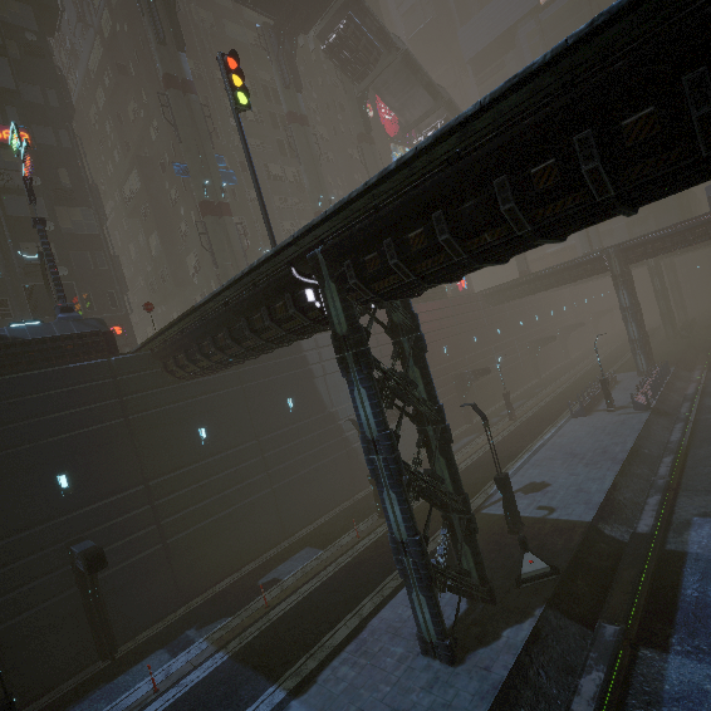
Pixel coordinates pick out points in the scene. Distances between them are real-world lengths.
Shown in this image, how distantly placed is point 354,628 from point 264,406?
13.0 meters

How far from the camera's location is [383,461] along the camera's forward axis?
11.0 meters

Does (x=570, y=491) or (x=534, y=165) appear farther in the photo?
(x=570, y=491)

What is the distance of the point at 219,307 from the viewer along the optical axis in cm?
1529

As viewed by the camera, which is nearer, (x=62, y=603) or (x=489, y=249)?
(x=489, y=249)

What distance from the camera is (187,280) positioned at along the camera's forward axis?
120 feet

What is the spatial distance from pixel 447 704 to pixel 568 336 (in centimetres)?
5694

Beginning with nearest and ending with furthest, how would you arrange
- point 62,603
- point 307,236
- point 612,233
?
point 307,236, point 62,603, point 612,233

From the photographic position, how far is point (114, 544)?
675 inches

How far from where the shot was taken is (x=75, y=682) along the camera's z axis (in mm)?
14993

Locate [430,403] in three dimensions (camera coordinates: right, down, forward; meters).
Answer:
(2.33, 1.52, 12.42)

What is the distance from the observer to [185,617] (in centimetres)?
1741

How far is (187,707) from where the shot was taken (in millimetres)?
12087

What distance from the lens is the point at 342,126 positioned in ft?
162

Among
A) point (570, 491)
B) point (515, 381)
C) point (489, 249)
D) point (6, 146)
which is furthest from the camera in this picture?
point (515, 381)

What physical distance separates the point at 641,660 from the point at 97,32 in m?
58.7

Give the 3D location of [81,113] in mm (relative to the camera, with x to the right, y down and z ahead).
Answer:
(-29883, -26285, 45007)

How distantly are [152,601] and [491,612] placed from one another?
48.1ft

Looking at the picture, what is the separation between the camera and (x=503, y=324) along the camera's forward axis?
47.1 m

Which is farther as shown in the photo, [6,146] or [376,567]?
[6,146]

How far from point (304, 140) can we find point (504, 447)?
3085 centimetres

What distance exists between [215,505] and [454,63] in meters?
89.7

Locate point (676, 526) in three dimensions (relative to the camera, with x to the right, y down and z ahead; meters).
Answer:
(12.75, 6.82, 15.58)
